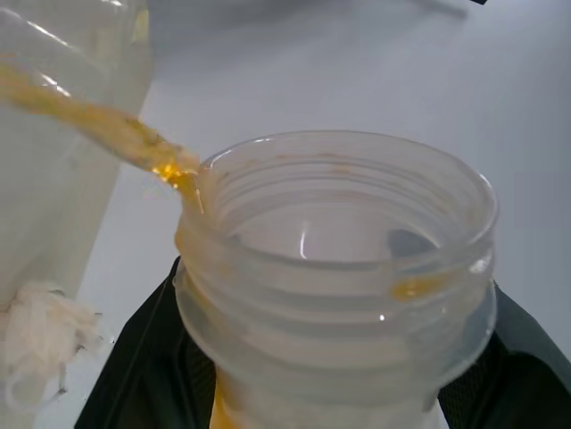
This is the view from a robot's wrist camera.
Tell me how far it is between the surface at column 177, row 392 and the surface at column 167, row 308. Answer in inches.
0.6 inches
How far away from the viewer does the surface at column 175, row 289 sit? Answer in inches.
2.7 inches
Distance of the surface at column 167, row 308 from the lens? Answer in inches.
2.6 inches
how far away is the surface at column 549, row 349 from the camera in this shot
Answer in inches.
2.4 inches
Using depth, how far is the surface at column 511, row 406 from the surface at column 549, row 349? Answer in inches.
0.5 inches
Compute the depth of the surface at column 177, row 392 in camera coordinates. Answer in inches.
2.5 inches
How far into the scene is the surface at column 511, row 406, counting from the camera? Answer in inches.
2.4 inches
